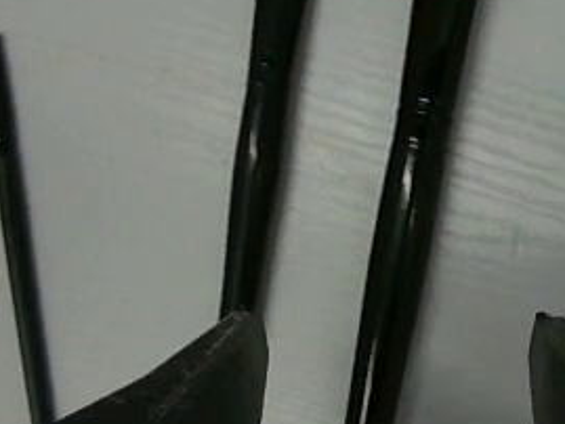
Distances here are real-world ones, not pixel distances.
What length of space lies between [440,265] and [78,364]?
10.0 cm

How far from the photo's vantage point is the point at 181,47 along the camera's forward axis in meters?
0.225

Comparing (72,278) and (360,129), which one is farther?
(72,278)

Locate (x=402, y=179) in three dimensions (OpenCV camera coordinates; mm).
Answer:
(29, -8, 194)

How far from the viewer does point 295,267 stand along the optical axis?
21.1cm

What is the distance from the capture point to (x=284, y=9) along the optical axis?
211 millimetres

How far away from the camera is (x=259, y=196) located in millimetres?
209

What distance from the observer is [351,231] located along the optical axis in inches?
8.15

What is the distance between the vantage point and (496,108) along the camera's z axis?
0.647 ft

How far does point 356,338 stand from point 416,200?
0.126ft

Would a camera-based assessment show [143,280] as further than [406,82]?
Yes

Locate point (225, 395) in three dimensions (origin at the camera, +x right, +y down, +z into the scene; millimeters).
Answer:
(-8, 27, 123)

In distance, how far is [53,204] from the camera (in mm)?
234

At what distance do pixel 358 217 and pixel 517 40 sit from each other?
5.8 centimetres

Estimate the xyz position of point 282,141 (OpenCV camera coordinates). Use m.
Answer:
(0.001, -0.018, 0.211)

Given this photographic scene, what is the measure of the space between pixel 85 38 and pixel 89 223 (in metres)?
0.051

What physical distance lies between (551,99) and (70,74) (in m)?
0.129

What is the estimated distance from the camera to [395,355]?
0.637 feet

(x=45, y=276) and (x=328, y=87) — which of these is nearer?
(x=328, y=87)

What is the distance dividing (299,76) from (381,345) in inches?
2.82

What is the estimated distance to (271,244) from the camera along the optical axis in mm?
213
